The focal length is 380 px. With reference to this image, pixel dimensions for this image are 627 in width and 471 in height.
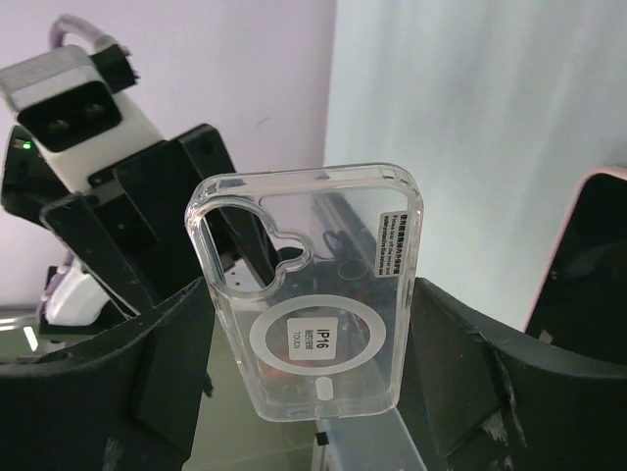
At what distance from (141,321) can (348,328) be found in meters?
0.081

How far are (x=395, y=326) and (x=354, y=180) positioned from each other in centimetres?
6.6

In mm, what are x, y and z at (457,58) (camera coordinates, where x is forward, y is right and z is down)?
(340, 124, -160)

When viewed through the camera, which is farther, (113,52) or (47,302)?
(47,302)

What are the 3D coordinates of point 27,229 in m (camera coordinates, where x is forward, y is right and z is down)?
(0.740, -0.567, -0.017)

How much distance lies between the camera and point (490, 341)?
8.2 cm

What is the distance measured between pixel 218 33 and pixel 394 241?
0.672 metres

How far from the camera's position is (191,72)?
680mm

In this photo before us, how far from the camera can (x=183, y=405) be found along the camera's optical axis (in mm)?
105

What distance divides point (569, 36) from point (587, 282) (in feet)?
0.489

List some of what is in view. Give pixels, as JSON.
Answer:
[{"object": "clear plastic phone case", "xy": [323, 339]}]

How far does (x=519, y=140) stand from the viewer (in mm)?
275

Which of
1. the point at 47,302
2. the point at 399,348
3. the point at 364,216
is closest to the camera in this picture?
the point at 364,216

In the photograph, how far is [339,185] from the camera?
0.115 meters

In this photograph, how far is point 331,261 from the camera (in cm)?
13.2

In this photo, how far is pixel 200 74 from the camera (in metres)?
0.685

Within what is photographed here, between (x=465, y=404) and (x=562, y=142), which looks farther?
(x=562, y=142)

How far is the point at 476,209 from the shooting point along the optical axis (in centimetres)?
32.7
